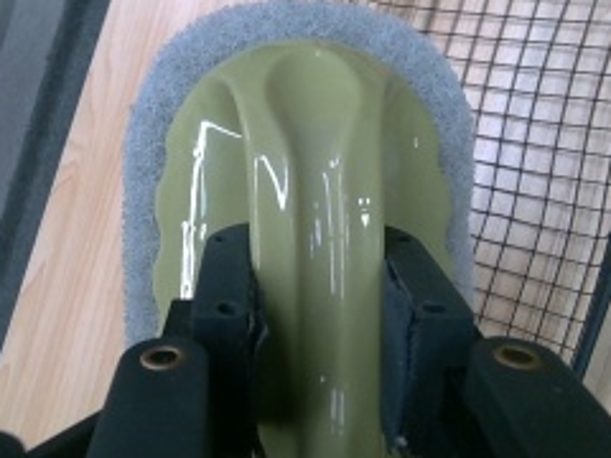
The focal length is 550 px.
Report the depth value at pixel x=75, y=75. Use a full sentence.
Pixel x=75, y=75 has a depth from the camera of 50.5 inches.

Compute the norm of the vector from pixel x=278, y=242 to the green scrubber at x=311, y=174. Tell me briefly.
Straight-line distance, pixel x=278, y=242 to the green scrubber at x=311, y=174: 0.5 inches.

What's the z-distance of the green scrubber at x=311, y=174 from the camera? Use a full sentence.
Seen from the camera, the green scrubber at x=311, y=174 lies at a depth of 3.6 inches.

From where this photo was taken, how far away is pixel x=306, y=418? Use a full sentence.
From the viewpoint of this photo, pixel x=306, y=418 is 3.4 inches away.

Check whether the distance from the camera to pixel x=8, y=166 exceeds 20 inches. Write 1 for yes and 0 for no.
1

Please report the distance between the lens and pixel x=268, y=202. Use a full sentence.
The picture puts pixel x=268, y=202 at a depth of 3.5 inches.

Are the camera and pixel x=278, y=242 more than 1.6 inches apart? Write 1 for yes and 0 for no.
1

